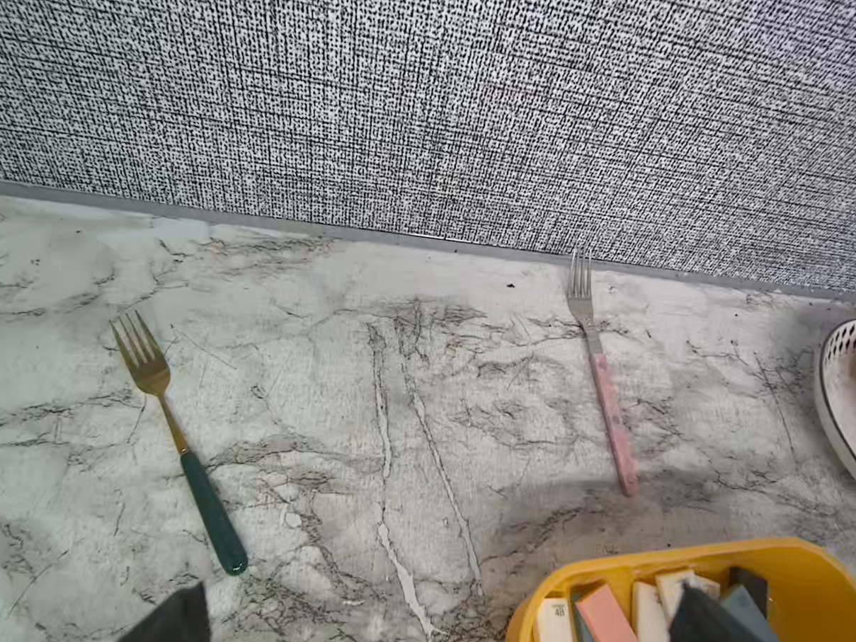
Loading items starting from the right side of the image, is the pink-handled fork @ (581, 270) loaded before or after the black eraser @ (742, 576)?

After.

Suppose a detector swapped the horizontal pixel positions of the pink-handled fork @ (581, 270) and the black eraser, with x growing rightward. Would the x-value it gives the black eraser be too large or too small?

Too small.

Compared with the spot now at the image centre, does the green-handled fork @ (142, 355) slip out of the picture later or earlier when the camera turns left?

Later.

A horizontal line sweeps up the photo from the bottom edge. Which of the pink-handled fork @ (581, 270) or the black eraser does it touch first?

The black eraser.

